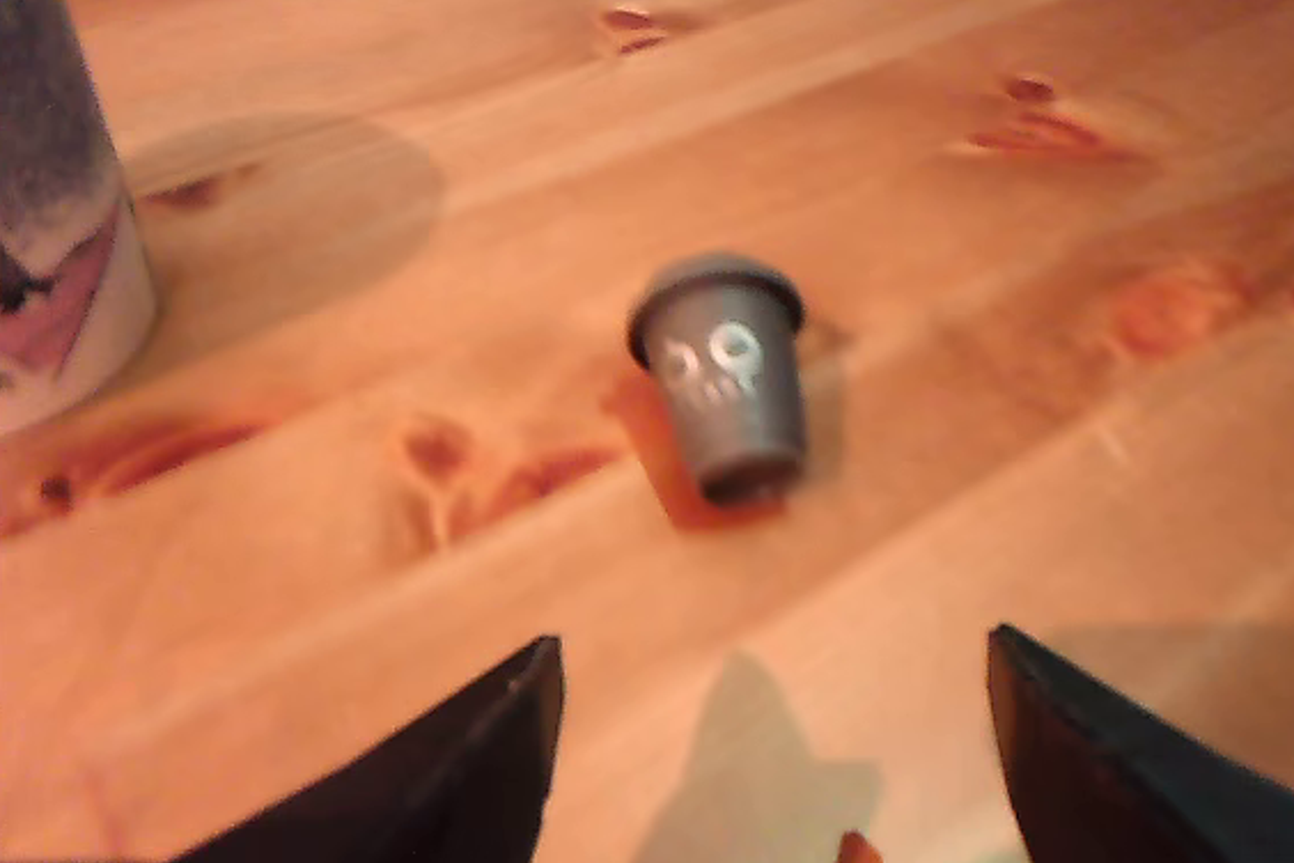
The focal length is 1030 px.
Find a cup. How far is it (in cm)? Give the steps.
Position in the image: (714, 322)
Endpoints: (716, 253), (716, 503)
Apparent span = 503 - 253 = 250 px
Physical span ≈ 4.8 cm
Depth = focal length * physical span / apparent span = 1030 * 4.8 / 250 = 19.8 cm
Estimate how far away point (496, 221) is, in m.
0.260
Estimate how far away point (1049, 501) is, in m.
0.208
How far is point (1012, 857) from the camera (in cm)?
15.9
